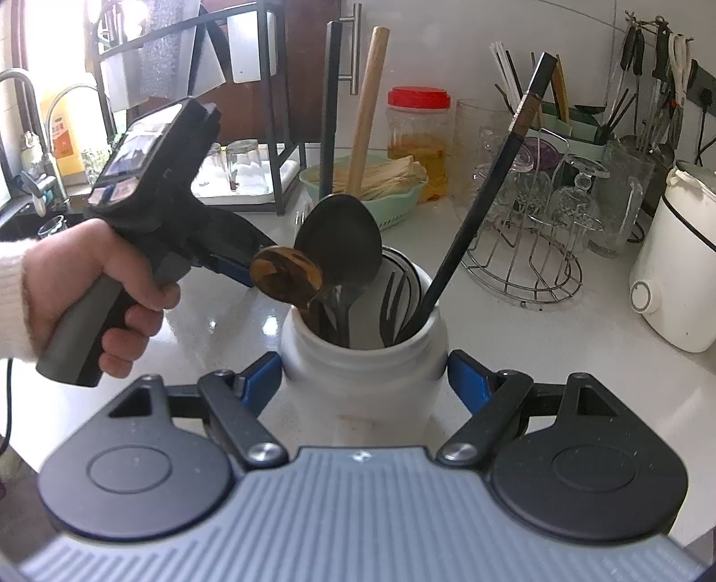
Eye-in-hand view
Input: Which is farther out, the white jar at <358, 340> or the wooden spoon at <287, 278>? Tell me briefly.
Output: Probably the white jar.
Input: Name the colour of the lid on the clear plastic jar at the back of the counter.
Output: Red
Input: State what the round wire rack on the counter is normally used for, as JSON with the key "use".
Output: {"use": "holding and drying glasses or cups"}
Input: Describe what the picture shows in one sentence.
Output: A hand holds a dark handheld gripper beside a white pot of cooking utensils on a kitchen counter, with another gripper's jaws in the foreground and glassware and utensils behind.
